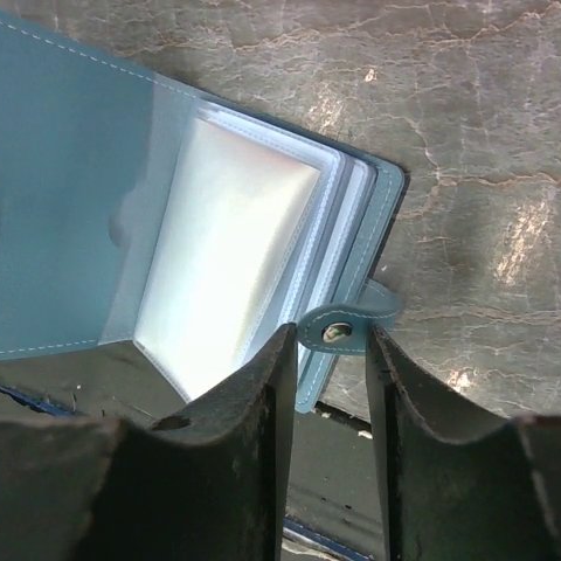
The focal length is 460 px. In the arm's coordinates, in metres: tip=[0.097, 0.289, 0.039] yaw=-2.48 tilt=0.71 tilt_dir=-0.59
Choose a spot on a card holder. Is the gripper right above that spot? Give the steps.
Card holder: at (168, 219)
Spot straight below the gripper: (330, 336)
Error right in the image ≈ -0.072 m
Error up in the image ≈ 0.036 m
Image right, in the arm's axes = (cos(yaw), sin(yaw)) = (cos(-2.48), sin(-2.48)) = (-0.789, -0.614)
Image up, in the arm's axes = (-sin(yaw), cos(yaw)) = (0.614, -0.789)
Move = error right × image right + error up × image up = -0.072 × (-0.789, -0.614) + 0.036 × (0.614, -0.789) = (0.079, 0.016) m
Goal = tip + move = (0.097, 0.289) + (0.079, 0.016) = (0.176, 0.305) m
Distance to move = √(0.079² + 0.016²) = 0.081 m
Lined up (within 0.02 m)? 0.081 ≥ 0.02, so no
